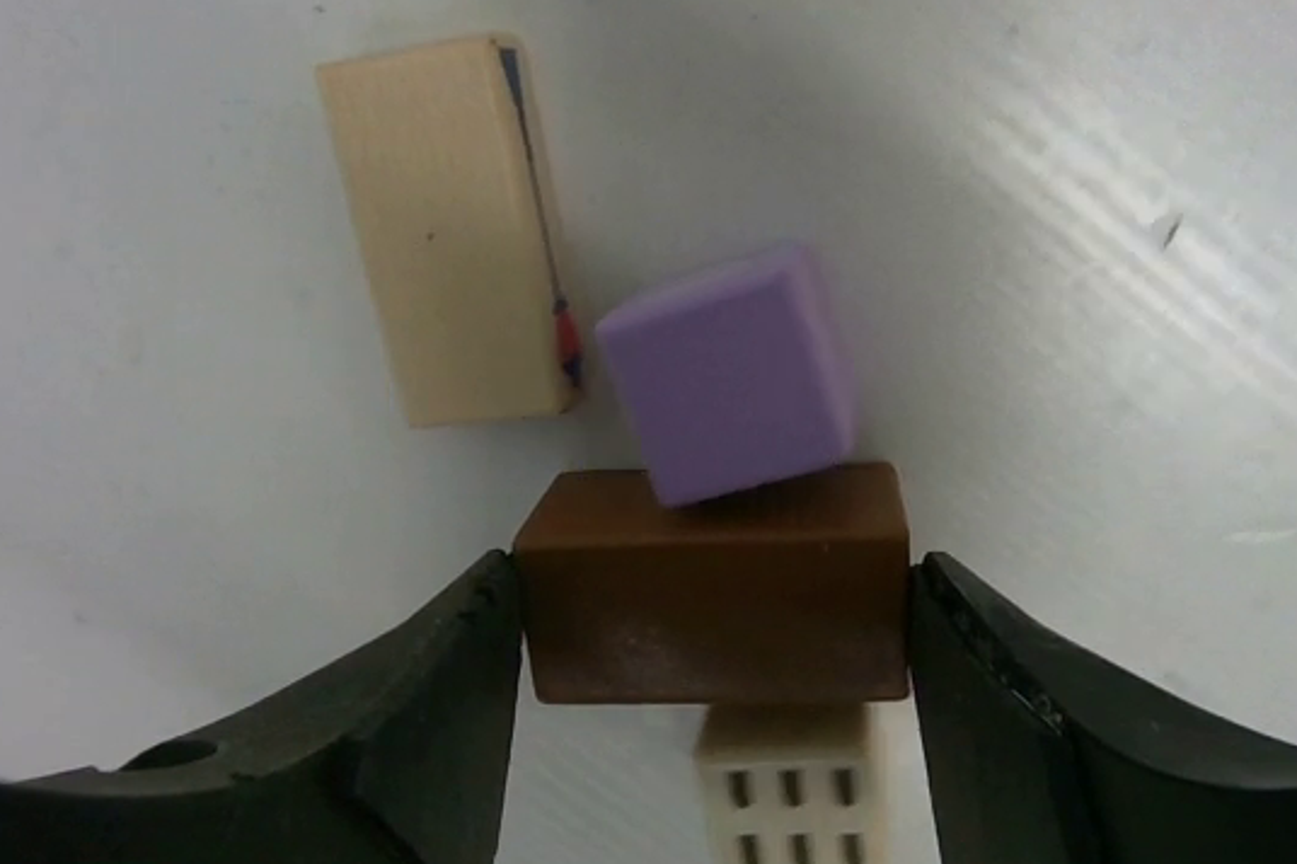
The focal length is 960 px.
1. Cutting the photo along a vertical line between the long light tan block near (x=441, y=235) and the purple cube near (x=731, y=373), which half, right or left, would the purple cube near (x=731, y=373) end up in?
right
2. Which edge of the photo, right or left, is the long light tan block near (x=441, y=235) nearer to?
left
3. Using the usual image convention with the origin at the top-left corner, which has a greater row index: the purple cube near (x=731, y=373) or the dark brown block near (x=715, y=598)?
the dark brown block
